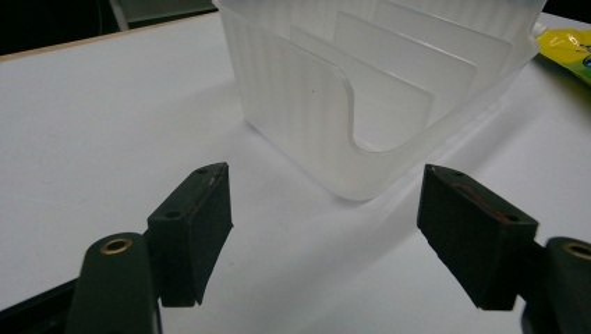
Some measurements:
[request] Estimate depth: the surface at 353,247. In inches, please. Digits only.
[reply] 6.8
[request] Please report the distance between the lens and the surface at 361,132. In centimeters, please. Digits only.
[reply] 23.2
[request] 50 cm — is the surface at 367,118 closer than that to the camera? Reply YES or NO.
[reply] YES.
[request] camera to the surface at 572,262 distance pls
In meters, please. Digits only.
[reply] 0.059
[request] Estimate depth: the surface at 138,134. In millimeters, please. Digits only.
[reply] 232
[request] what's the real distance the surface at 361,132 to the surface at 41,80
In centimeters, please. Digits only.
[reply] 29.6
